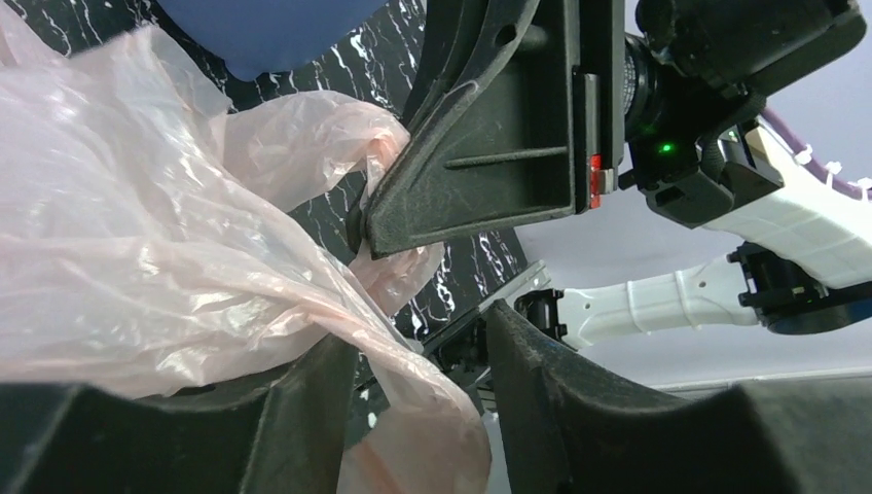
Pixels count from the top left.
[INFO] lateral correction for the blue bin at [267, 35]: left
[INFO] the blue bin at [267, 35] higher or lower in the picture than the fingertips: higher
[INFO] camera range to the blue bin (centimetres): 40.6
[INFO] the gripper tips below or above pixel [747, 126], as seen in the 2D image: below
